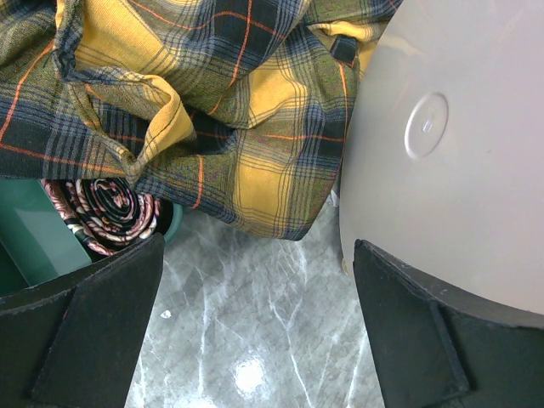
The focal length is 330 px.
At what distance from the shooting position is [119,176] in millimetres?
185

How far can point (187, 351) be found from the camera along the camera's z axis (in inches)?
10.34

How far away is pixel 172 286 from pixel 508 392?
0.801 feet

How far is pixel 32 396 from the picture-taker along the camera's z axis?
0.072 metres

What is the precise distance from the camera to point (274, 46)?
215mm

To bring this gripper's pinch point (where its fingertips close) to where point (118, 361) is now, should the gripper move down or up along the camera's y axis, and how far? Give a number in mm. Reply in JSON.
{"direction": "down", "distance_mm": 33}

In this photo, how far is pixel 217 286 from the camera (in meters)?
0.275

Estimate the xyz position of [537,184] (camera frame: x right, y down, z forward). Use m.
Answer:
(0.095, -0.008, 0.117)

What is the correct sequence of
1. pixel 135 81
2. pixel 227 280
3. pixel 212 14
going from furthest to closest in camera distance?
pixel 227 280
pixel 212 14
pixel 135 81

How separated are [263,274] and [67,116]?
0.184 meters

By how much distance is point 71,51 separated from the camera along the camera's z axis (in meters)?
0.153

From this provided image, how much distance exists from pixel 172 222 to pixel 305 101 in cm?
13.6

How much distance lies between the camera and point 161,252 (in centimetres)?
14.8

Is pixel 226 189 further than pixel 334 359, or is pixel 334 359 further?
pixel 334 359

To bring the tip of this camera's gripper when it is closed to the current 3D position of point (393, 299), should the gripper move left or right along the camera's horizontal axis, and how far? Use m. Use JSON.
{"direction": "right", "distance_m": 0.043}

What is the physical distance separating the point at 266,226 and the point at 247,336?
9.5cm

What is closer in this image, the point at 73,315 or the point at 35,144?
the point at 73,315

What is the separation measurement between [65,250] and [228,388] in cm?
16.7

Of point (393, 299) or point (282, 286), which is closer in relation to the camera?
point (393, 299)

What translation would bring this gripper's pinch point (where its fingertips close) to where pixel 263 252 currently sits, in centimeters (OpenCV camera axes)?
(0.0, 2.2, 13.9)

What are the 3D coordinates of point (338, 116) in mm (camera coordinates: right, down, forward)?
(53, -70, 258)

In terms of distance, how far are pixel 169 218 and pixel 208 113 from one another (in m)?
0.071

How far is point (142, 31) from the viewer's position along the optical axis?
162 millimetres

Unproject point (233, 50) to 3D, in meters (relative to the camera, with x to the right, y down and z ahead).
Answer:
(-0.021, -0.089, 0.189)

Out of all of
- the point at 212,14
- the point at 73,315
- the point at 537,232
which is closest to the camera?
the point at 73,315

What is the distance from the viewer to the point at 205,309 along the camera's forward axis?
271mm

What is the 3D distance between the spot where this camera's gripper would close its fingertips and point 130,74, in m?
0.102
